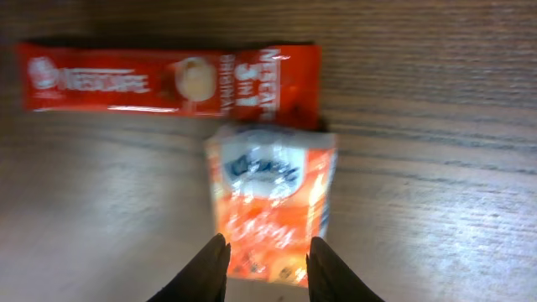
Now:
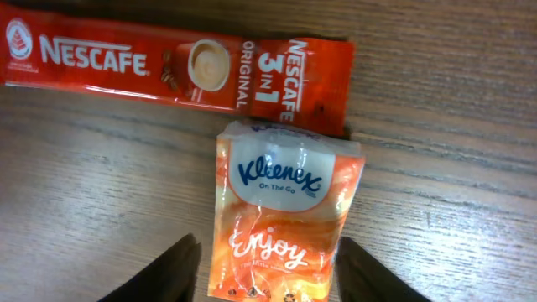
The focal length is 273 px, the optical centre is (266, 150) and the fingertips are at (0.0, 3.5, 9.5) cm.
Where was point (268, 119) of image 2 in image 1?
[252, 120]
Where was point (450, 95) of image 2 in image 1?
[414, 82]
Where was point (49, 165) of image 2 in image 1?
[79, 174]
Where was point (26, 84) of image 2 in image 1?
[51, 109]
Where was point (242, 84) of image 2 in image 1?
[224, 93]
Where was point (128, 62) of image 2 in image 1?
[130, 83]
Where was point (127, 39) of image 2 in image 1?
[128, 63]
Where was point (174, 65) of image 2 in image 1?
[169, 82]
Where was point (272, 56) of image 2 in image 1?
[247, 66]
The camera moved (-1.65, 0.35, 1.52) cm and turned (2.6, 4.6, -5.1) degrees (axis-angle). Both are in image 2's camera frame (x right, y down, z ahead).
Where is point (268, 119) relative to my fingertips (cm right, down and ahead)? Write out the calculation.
Same point in image 1: (252, 120)
Lens distortion: small
Without the rotation = (252, 120) rotated by (-2.6, -4.6, 5.1) degrees = (232, 130)
Shift in x = 232 - 268 = -36 px
Pixels from centre = 232 - 266 = -34 px
Depth = (focal length * move right - pixels from centre * move ahead) / shift = (273 * (-1.65) - (-34) * 1.52) / (-36) = (-450.45 - (-51.68)) / (-36) = -398.77 / (-36) = 11.1 cm
Right of the camera = (x - centre x) * depth / focal length = (268 - 266) * 11.1 / 273 = 0.1 cm
Down from the camera = (y - centre y) * depth / focal length = (119 - 150) * 11.1 / 273 = -1.3 cm
Offset = (right, down, depth) - fingertips = (0.1, -1.3, 11.1) - (0.0, 3.5, 9.5) = (0.1, -4.8, 1.6) cm
Between the fingers? no
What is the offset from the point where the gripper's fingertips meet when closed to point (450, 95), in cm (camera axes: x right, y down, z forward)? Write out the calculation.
Same point in image 1: (414, 82)
Lens distortion: small
Without the rotation = (414, 82) rotated by (-2.6, -4.6, 5.1) degrees = (390, 109)
Shift in x = 390 - 450 = -60 px
Pixels from centre = 390 - 266 = 124 px
Depth = (focal length * move right - pixels from centre * move ahead) / shift = (273 * (-1.65) - 124 * 1.52) / (-60) = (-450.45 - 188.48) / (-60) = -638.93 / (-60) = 10.6 cm
Right of the camera ≈ 7.3 cm
Down from the camera ≈ -2.2 cm
Offset = (right, down, depth) - fingertips = (7.3, -2.2, 10.6) - (0.0, 3.5, 9.5) = (7.3, -5.7, 1.1) cm
Between the fingers? no
